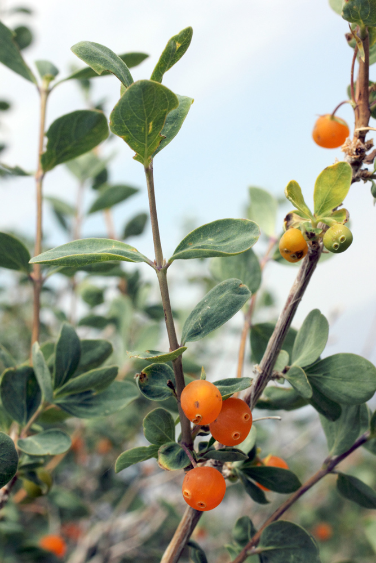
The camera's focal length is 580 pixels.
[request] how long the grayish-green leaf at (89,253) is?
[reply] roughly 2.1 cm
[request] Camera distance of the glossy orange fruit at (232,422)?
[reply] roughly 10.3 cm
